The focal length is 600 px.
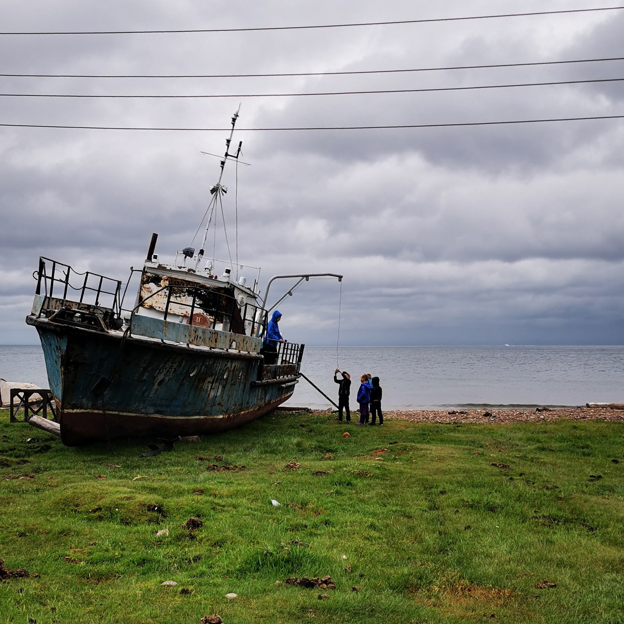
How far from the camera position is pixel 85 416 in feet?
44.6

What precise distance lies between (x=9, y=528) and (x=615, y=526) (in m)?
8.22

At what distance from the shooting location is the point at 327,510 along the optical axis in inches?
352

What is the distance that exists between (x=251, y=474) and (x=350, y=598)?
6083 millimetres

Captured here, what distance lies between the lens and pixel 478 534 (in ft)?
26.5

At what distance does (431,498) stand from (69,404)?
27.0 feet

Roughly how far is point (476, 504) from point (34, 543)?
20.9 ft

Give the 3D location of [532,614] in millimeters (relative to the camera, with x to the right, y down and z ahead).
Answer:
(2140, 2944, 5841)

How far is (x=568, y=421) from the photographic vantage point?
69.3 feet

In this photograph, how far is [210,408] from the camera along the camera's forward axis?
53.8 feet

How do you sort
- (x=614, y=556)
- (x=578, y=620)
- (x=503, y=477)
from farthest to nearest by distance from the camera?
(x=503, y=477)
(x=614, y=556)
(x=578, y=620)

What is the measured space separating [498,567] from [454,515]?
2009 mm

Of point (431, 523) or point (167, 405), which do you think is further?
point (167, 405)

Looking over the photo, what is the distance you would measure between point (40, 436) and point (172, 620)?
40.9 feet

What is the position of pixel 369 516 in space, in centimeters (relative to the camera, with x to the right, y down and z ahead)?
(83, 297, 866)

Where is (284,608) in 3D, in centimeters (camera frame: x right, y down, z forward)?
(-26, 279, 559)

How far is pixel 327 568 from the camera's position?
21.9 feet

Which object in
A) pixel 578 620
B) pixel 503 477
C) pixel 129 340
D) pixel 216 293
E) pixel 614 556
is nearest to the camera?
pixel 578 620

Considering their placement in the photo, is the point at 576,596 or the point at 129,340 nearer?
the point at 576,596

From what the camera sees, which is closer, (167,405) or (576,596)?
(576,596)

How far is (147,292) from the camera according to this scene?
1826 cm

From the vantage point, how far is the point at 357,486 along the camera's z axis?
10.4 m

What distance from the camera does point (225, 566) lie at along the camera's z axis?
659 centimetres
